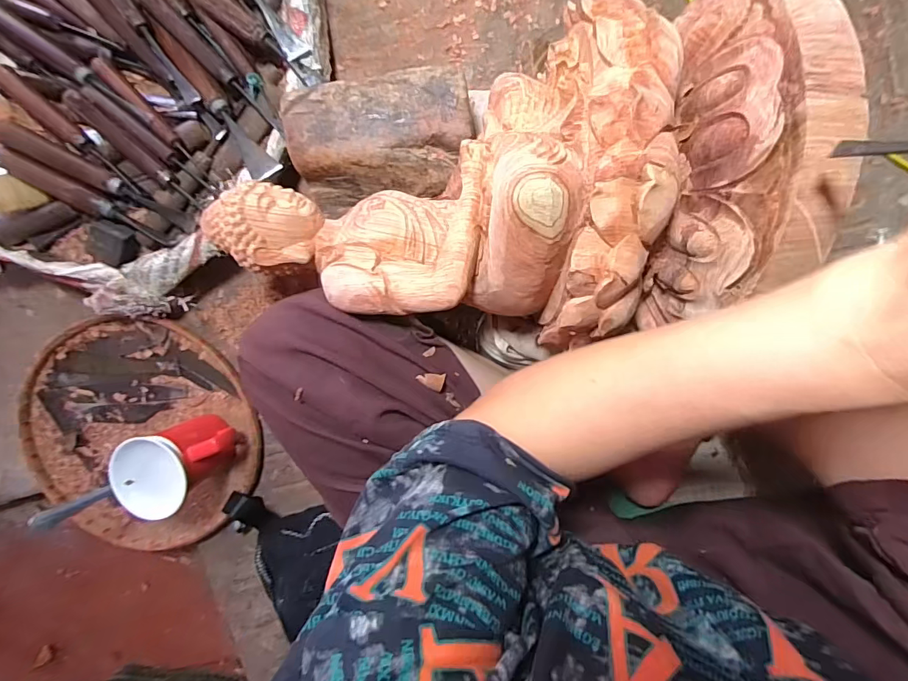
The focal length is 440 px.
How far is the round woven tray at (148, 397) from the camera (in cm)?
56.8
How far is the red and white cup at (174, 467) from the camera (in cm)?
51.0
